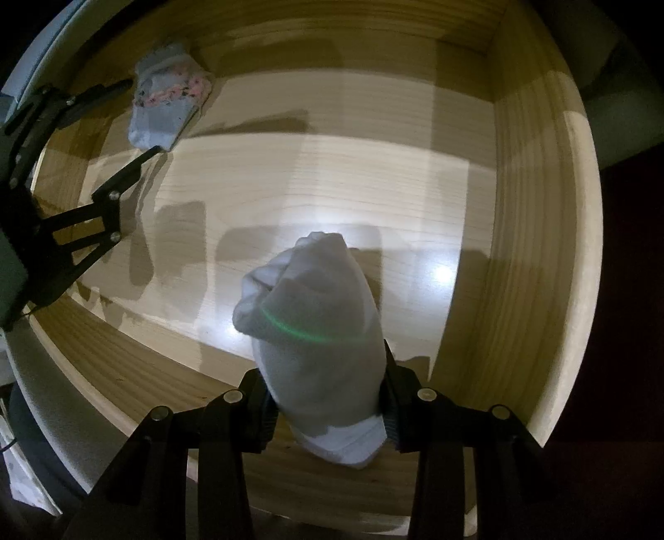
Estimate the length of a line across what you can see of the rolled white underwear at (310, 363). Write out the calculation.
True size ≈ 4.6 cm
Edges: (267, 387), (381, 325)
Apparent size = √((381 − 267)² + (387 − 325)²) = 130 px
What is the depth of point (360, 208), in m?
0.13
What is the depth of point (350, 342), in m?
0.08
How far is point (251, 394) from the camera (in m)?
0.08
